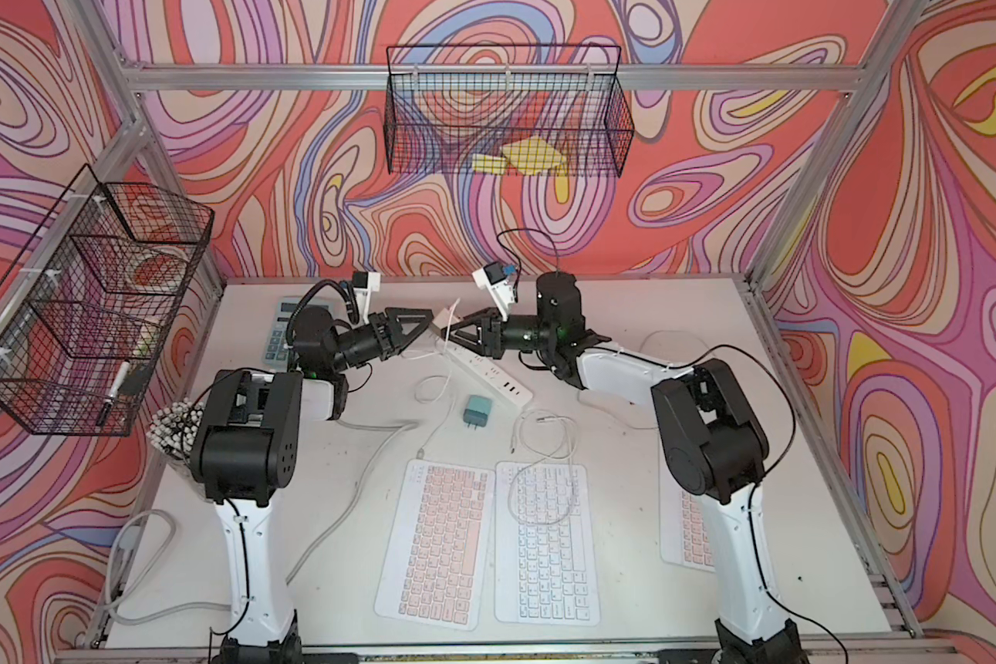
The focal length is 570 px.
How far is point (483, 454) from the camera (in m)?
0.970
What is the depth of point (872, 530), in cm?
93.4
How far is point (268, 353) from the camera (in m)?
1.091
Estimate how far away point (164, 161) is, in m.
1.016
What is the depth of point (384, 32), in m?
0.885
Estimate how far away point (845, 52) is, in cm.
90.7
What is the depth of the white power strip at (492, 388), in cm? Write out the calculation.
Endpoints: (453, 388), (530, 388)
Physical size: about 14.5 cm
Apparent size = 530 - 453 = 77 px
Distance = focal length * physical size / apparent size = 570 * 14.5 / 77 = 107.3 cm
